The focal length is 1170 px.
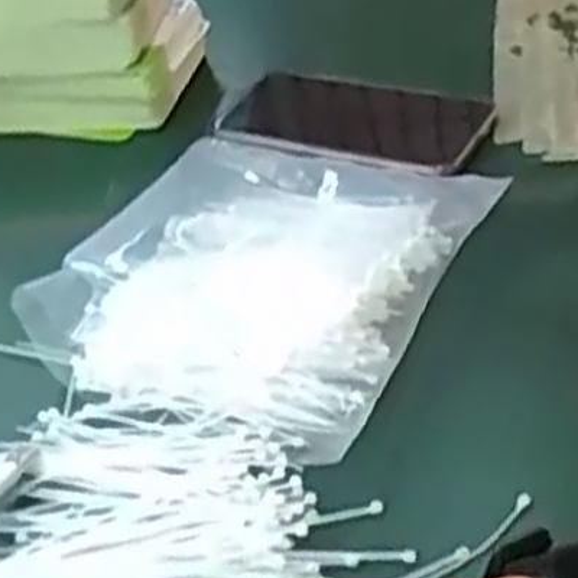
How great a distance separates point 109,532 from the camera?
1.567 ft

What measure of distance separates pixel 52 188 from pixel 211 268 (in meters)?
0.21

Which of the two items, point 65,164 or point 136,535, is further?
point 65,164

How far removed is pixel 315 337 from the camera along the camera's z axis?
0.52 metres

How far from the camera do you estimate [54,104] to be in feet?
2.34

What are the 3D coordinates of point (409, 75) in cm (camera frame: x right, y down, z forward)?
(10.2, -18.0, 97.2)

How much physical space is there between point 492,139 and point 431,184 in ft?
0.22

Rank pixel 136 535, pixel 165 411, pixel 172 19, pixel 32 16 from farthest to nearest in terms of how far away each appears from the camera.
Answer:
pixel 172 19
pixel 32 16
pixel 165 411
pixel 136 535

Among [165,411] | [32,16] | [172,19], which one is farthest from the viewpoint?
[172,19]

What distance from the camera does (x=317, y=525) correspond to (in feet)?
1.51

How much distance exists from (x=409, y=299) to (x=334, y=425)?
0.08m

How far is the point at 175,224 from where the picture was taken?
0.61 metres

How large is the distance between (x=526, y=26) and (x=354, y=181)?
0.633 ft

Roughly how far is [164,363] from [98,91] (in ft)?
0.75

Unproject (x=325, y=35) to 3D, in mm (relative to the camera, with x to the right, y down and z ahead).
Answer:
(31, -216, 982)

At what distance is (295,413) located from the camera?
0.50 metres

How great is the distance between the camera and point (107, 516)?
1.584ft

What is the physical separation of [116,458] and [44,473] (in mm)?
31

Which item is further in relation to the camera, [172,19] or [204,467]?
[172,19]

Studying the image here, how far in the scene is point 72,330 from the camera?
0.55m

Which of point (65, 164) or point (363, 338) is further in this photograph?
point (65, 164)

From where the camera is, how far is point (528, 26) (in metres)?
0.73

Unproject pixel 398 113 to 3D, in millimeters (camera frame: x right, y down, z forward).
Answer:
(62, -101, 662)
